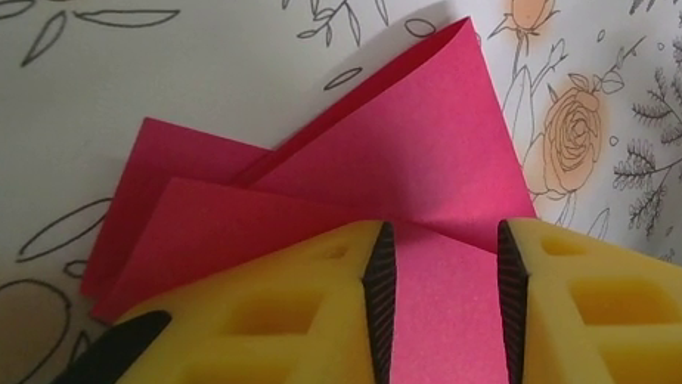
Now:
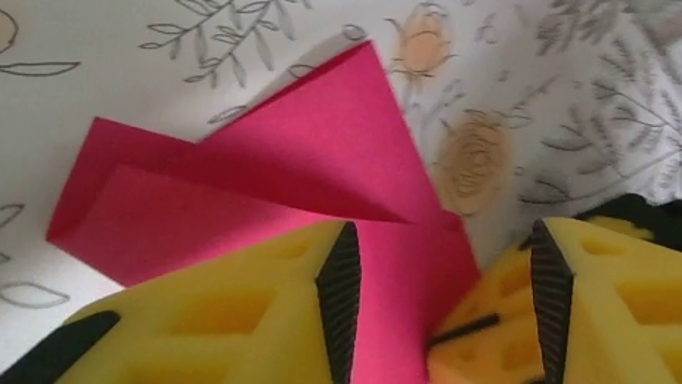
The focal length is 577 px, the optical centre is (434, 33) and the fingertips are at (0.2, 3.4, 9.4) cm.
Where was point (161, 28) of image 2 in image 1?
out of view
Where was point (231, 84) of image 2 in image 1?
[346, 41]
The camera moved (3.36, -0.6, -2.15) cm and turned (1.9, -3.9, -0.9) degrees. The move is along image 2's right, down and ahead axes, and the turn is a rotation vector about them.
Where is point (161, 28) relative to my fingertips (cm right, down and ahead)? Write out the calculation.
Match in image 1: out of view, so can't triangulate
Estimated depth: about 10.9 cm
Right of the camera = (x - centre x) * depth / focal length = (161 - 434) * 10.9 / 577 = -5.2 cm
Down from the camera = (y - centre y) * depth / focal length = (28 - 33) * 10.9 / 577 = -0.1 cm
Offset = (right, down, depth) - fingertips = (-5.2, -0.1, 10.9) - (0.2, 3.4, 9.4) = (-5.4, -3.5, 1.5) cm
Would the fingertips close on that exact spot? no
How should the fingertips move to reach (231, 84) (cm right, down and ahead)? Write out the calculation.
Match in image 1: (346, 41)
Lens distortion: small
Corrected for the turn = (346, 41) rotated by (-1.9, 3.9, 0.9) degrees = (386, 59)
Disparity in x = 386 - 231 = 155 px
Pixels from centre = 386 - 434 = -48 px
Depth = (focal length * move right - pixels from centre * move ahead) / disparity = (577 * 3.36 - (-48) * (-2.15)) / 155 = (1938.72 - 103.2) / 155 = 1835.52 / 155 = 11.8 cm
Right of the camera = (x - centre x) * depth / focal length = (231 - 434) * 11.8 / 577 = -4.2 cm
Down from the camera = (y - centre y) * depth / focal length = (84 - 33) * 11.8 / 577 = 1.0 cm
Offset = (right, down, depth) - fingertips = (-4.2, 1.0, 11.8) - (0.2, 3.4, 9.4) = (-4.4, -2.4, 2.4) cm
Would the fingertips close on that exact spot? no
